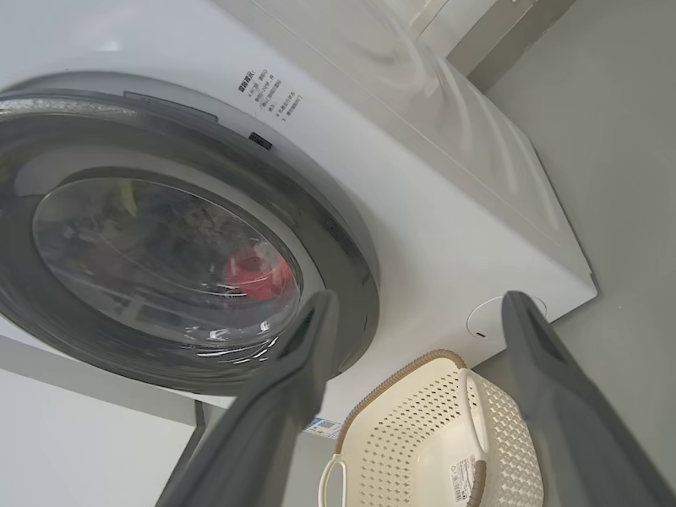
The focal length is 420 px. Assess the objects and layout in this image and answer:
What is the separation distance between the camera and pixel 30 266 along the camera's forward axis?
1.736ft

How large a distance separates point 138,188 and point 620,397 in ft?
1.936

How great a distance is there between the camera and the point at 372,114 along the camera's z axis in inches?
14.25

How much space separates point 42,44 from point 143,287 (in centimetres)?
36.3

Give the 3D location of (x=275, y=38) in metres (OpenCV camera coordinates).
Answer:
(-0.049, -0.170, 0.331)

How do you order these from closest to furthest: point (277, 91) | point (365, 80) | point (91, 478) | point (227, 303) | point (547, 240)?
point (277, 91)
point (365, 80)
point (547, 240)
point (227, 303)
point (91, 478)

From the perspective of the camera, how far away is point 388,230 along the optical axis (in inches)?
17.19

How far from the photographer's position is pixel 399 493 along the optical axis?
0.639 meters

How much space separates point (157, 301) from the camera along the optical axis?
636 millimetres

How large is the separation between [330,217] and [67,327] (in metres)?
0.418

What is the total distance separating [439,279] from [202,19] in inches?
13.60

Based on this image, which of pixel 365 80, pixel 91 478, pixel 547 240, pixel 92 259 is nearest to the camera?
pixel 365 80

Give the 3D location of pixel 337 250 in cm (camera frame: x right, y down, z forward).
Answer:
(0.0, -0.3, 40.2)

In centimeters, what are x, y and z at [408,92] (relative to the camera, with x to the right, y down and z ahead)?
(7.8, -18.1, 45.3)

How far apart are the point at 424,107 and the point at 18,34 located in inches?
14.13

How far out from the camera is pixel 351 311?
0.461 meters

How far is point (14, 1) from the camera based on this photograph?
1.046 ft

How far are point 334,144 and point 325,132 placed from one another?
0.045ft

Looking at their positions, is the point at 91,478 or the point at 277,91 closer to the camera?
the point at 277,91

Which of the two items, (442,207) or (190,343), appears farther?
(190,343)

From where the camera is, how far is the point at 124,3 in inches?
12.25

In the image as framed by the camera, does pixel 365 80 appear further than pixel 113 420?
No

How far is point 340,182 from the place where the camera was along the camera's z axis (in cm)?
40.2
